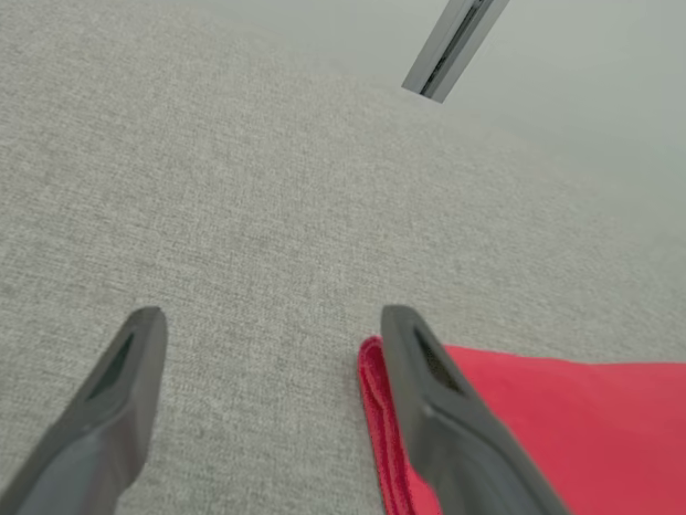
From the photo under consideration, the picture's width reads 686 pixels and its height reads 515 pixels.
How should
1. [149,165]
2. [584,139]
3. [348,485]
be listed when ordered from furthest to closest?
[584,139] → [149,165] → [348,485]

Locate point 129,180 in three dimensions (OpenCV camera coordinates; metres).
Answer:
(-0.077, -0.028, 0.189)

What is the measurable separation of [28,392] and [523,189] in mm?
292

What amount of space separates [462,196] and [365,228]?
0.276ft

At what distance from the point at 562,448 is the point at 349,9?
0.64 m

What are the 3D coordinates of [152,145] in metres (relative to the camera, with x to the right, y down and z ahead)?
(-0.075, -0.045, 0.210)

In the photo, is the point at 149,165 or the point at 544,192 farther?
the point at 544,192

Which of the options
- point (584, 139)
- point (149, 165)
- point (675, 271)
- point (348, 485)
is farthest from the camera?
point (584, 139)

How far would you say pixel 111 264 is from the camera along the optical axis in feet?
0.52

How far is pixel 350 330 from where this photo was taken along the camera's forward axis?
7.21 inches

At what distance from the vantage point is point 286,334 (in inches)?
6.70

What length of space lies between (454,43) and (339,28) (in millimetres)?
158

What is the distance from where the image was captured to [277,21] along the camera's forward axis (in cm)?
69.9

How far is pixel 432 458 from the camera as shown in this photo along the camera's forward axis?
3.14 inches

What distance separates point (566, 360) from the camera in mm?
224

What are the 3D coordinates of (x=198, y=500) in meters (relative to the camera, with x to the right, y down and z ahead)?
(-0.035, 0.059, 0.125)

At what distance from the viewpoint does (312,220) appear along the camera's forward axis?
0.22 metres

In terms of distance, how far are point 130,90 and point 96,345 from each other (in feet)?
0.46

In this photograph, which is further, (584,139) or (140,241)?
(584,139)

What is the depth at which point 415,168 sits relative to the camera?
29.4 cm

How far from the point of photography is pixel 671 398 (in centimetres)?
24.0

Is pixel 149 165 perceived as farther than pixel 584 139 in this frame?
No

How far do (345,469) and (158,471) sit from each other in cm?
5.1
